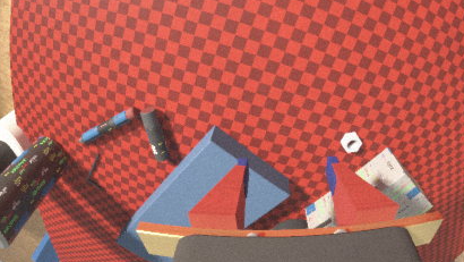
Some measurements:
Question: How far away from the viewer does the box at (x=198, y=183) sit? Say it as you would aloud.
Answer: nine inches

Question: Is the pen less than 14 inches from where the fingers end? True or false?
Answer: true

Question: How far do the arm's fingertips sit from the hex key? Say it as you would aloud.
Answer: nine inches

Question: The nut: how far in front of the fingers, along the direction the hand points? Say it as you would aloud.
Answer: three inches

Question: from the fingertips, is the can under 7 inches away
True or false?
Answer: false

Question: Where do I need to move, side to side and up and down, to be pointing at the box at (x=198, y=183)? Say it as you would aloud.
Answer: left by three inches, then down by two inches

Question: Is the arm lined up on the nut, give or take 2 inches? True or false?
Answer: false

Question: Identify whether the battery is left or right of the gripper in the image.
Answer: left

